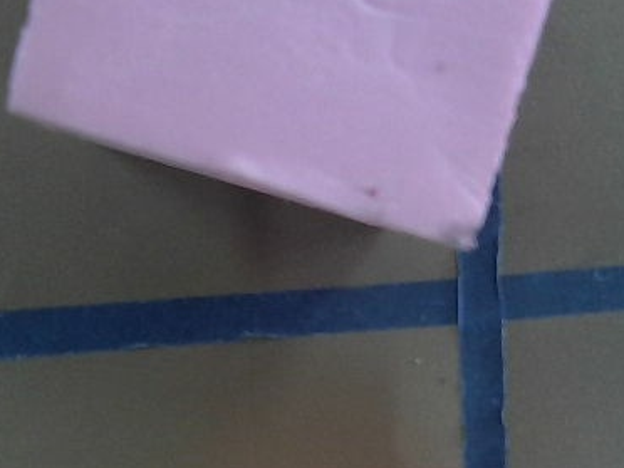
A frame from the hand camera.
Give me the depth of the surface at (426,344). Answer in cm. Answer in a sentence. The surface at (426,344) is at a depth of 16.4 centimeters.
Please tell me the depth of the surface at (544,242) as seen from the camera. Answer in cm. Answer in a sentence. From the viewpoint of this photo, the surface at (544,242) is 16.6 centimeters away.
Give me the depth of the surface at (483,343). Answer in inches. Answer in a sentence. Relative to the camera, the surface at (483,343) sits at a depth of 6.5 inches.
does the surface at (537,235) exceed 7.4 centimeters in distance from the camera Yes
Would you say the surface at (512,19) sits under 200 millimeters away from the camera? Yes
